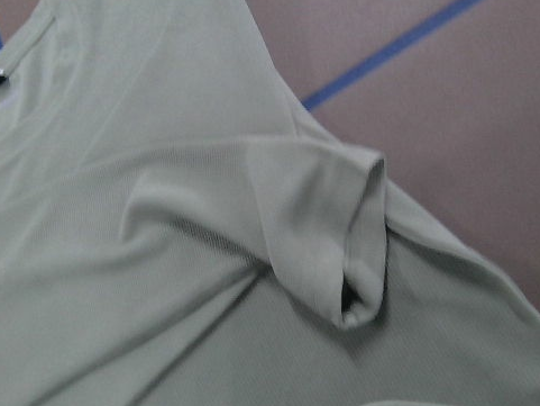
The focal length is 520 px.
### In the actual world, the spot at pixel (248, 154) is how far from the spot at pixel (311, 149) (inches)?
2

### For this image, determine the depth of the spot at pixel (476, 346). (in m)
0.28

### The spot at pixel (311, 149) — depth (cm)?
34

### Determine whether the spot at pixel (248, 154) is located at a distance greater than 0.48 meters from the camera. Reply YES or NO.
NO

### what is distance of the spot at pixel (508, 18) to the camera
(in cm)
32

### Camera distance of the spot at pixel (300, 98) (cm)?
35

